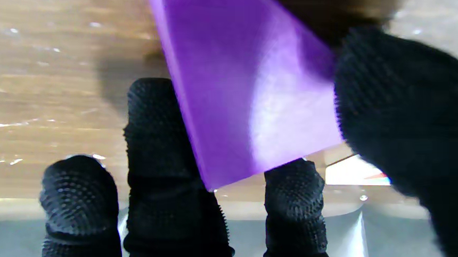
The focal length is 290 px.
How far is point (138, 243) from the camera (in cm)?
8.8
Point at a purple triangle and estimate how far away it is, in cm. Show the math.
Position in the image: (248, 60)
Endpoints: (173, 82), (318, 39)
Size in the image = √((318 − 173)² + (82 − 39)²) = 151 px
Physical size ≈ 3.6 cm
Depth = focal length × physical size / size in the image = 290 × 3.6 / 151 = 6.9 cm
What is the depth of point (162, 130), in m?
0.084
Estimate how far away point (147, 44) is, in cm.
7.0
